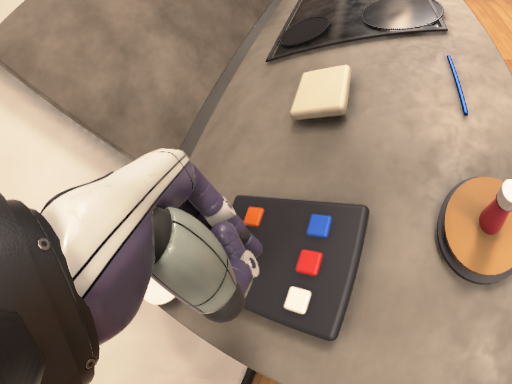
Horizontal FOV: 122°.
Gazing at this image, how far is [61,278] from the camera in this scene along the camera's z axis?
0.122 feet

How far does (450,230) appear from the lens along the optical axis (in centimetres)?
19.1

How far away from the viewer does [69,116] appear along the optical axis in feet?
1.358

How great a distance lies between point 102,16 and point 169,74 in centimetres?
26.1

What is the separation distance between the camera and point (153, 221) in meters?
0.076

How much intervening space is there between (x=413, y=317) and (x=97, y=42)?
77.1 centimetres

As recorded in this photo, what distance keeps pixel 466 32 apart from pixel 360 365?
1.990ft

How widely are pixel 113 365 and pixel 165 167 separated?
804mm

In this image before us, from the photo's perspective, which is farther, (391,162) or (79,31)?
(79,31)

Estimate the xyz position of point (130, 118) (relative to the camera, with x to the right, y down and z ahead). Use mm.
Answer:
(-310, -182, 522)

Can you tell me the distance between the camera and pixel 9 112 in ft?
1.043

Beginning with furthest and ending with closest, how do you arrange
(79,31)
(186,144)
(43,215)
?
1. (186,144)
2. (79,31)
3. (43,215)

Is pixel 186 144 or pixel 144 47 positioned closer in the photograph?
pixel 144 47

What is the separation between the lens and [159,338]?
665 mm

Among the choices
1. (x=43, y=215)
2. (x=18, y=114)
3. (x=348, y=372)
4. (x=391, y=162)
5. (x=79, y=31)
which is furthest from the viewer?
(x=79, y=31)

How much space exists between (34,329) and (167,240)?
54mm

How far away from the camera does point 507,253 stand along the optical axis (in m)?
0.139

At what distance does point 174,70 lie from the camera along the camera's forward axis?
60.4 cm

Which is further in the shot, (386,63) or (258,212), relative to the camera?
(386,63)

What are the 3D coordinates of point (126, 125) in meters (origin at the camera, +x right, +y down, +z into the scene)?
(-0.316, -0.162, 0.516)

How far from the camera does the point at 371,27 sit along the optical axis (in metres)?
0.426

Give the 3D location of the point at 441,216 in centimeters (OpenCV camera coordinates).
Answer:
(20.5, 2.7, 21.1)

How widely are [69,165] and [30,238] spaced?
59.0 centimetres
